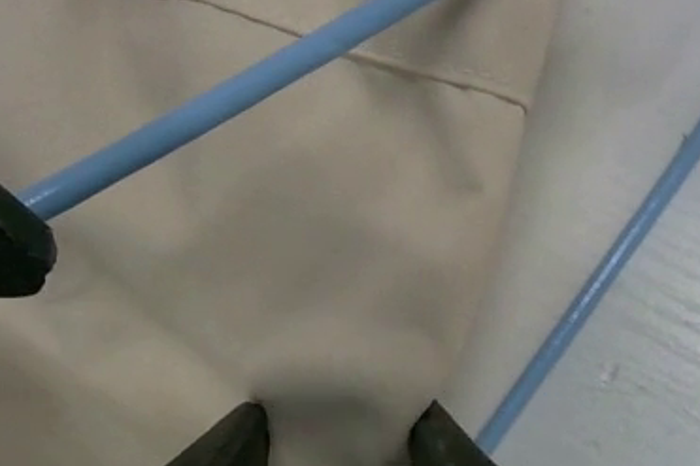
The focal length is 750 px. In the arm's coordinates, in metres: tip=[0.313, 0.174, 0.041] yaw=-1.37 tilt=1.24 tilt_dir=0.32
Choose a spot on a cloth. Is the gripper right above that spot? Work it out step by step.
Cloth: at (12, 14)
Spot straight below the gripper: (340, 418)
Gap right in the image ≈ -0.065 m
Gap up in the image ≈ 0.091 m
Image right, in the arm's axes = (cos(yaw), sin(yaw)) = (cos(-1.37), sin(-1.37)) = (0.199, -0.980)
Image up, in the arm's axes = (-sin(yaw), cos(yaw)) = (0.980, 0.199)
Move = gap right × image right + gap up × image up = -0.065 × (0.199, -0.980) + 0.091 × (0.980, 0.199) = (0.076, 0.082) m
Goal = tip + move = (0.313, 0.174) + (0.076, 0.082) = (0.389, 0.256) m
Length of the move = √(0.076² + 0.082²) = 0.112 m
Lined up (within 0.02 m)? 0.112 ≥ 0.02, so no
